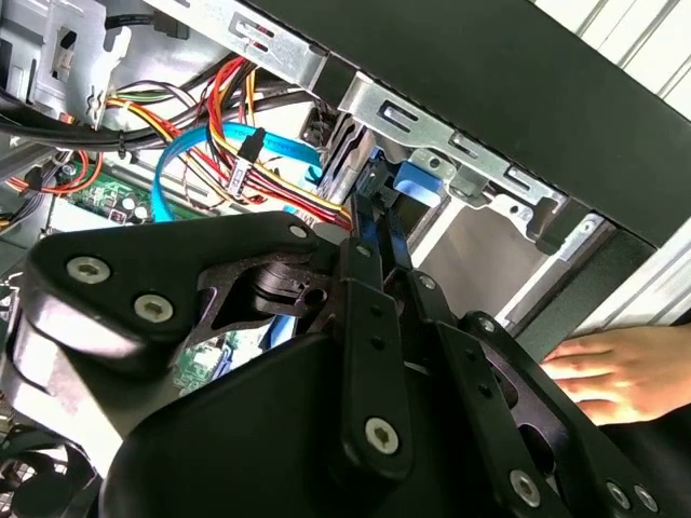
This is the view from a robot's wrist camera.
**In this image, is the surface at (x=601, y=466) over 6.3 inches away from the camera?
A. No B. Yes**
A.

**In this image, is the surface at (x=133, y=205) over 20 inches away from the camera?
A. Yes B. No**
B.

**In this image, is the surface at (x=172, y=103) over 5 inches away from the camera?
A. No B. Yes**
B.

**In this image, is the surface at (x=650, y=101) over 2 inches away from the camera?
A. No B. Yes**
B.

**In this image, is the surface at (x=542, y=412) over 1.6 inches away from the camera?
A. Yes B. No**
A.

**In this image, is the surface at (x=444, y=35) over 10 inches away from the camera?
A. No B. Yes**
A.

